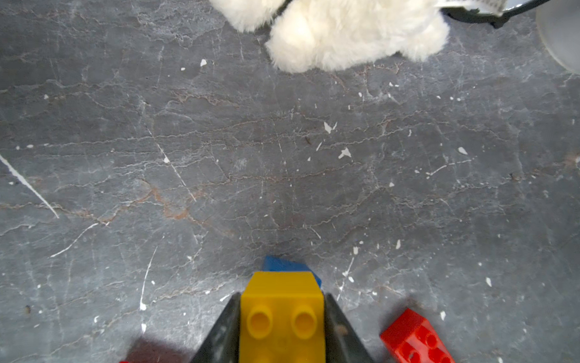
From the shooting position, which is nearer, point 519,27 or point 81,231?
point 81,231

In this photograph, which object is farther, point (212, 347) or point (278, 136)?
point (278, 136)

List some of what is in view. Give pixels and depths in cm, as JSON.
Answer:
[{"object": "blue brick", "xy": [281, 265], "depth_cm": 15.3}, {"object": "yellow lego brick", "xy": [281, 320], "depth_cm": 7.4}, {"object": "red brick", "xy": [418, 342], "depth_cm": 15.2}]

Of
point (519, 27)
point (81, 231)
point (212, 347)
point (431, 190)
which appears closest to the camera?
point (212, 347)

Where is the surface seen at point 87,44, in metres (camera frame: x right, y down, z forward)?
(-0.150, -0.095, 0.155)

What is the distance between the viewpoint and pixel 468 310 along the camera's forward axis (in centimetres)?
17.9

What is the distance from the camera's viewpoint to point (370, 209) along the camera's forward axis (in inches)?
6.92

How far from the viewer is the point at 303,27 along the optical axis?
146mm

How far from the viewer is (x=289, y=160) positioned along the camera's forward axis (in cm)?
17.0

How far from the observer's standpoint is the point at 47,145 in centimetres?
14.3

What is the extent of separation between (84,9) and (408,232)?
29.9 cm

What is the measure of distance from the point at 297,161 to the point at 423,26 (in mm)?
112

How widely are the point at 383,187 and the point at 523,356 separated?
171 mm

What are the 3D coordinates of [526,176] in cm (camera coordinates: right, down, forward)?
(21.9, -0.4, 20.6)

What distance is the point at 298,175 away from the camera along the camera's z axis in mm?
169

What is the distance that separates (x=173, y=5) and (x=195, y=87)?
6.7cm

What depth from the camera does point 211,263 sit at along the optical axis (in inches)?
5.95

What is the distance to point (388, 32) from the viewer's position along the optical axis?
0.132 meters
